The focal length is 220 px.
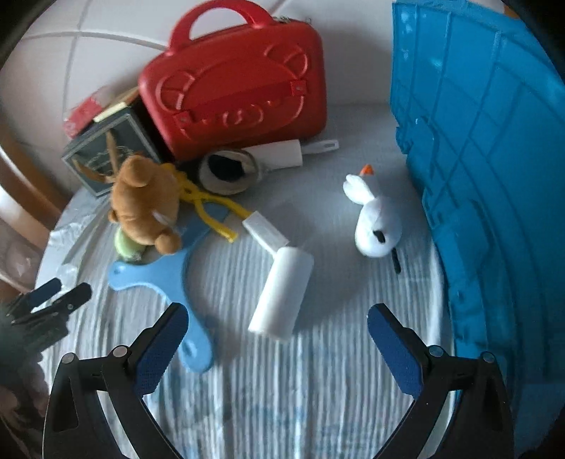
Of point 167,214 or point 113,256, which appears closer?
point 167,214

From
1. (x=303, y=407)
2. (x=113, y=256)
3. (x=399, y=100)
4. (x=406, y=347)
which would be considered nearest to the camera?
(x=406, y=347)

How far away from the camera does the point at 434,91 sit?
127mm

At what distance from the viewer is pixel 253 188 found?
33.3 centimetres

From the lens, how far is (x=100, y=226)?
0.354 meters

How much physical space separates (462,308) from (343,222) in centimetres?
18.8

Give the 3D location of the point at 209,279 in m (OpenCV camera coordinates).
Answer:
(-0.093, 0.053, 0.269)

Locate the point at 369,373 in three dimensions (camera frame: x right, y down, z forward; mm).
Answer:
(97, 147, 192)

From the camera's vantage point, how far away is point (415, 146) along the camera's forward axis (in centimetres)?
20.5

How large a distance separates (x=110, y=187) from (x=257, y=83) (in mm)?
402

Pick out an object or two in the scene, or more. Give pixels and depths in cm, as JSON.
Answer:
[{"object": "worktop", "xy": [318, 388], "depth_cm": 19.3}]

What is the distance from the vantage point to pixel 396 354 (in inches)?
2.88

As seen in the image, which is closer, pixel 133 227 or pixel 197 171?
pixel 133 227

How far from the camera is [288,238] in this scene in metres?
0.284

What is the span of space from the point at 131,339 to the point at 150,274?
107 mm

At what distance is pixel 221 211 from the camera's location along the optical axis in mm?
315

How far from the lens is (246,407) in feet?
0.623

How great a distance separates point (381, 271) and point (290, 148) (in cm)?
22.2
